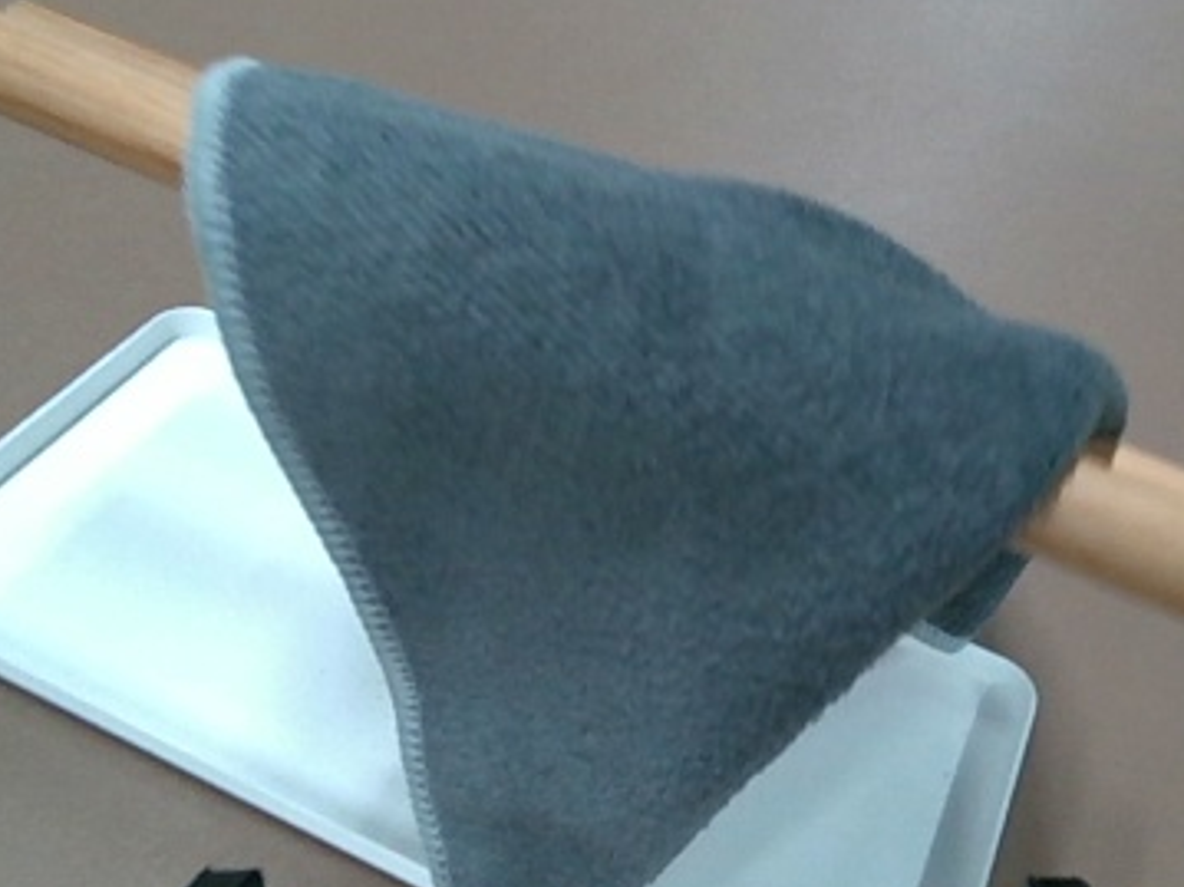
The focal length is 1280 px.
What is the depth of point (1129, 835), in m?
0.282
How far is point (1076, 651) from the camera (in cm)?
31.6
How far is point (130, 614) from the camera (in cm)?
27.5
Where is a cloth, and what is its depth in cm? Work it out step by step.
Position in the image: (641, 446)
Endpoints: (320, 534), (953, 287)
Apparent span = √((953 − 320)² + (534 − 287)²) = 679 px
Actual span ≈ 9.9 cm
Depth = focal length × actual span / apparent span = 1280 × 9.9 / 679 = 18.7 cm
